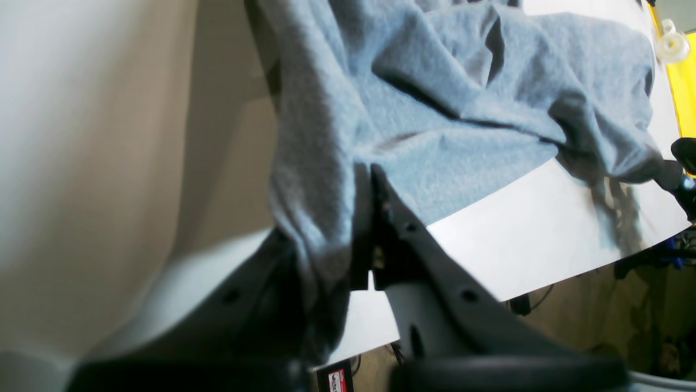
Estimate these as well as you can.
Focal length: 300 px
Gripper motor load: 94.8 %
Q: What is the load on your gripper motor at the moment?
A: My gripper motor load reads 94.8 %.
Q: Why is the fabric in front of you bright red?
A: The fabric isn't red; it is a greyish blue.
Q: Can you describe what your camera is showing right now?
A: A crumpled grey-blue piece of fabric lies across a white surface and hangs close to the camera, with dark gripper fingers at the bottom of the view. Past the edge of the surface there is a brownish floor with some dark objects and a cable. A bright yellow area and a white round item are visible in the top right corner.
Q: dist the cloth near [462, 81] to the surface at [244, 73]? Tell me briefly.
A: About 0.163 m apart.
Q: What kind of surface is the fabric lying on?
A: It is lying on a smooth white surface that looks like a tabletop.
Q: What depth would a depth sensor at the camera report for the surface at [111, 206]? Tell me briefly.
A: Looks like 0.162 m.
